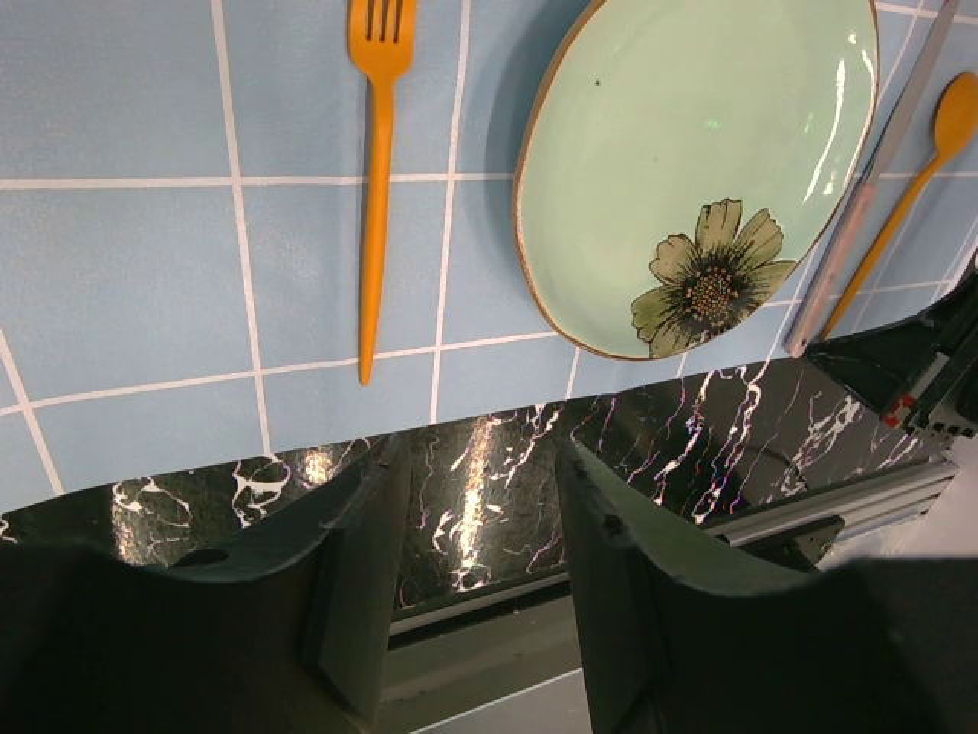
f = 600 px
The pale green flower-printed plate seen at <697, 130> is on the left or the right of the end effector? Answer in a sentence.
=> With respect to the fingers, the pale green flower-printed plate is located on the right.
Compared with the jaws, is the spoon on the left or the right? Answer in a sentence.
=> To bring the tool in line with the spoon, nudge it right.
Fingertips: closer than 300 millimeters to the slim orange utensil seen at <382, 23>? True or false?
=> True.
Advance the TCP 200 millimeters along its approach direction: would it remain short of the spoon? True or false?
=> True.
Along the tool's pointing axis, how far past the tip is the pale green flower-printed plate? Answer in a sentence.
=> Depth-wise, along the approach, the pale green flower-printed plate lies in front of the fingers by 180 millimeters.
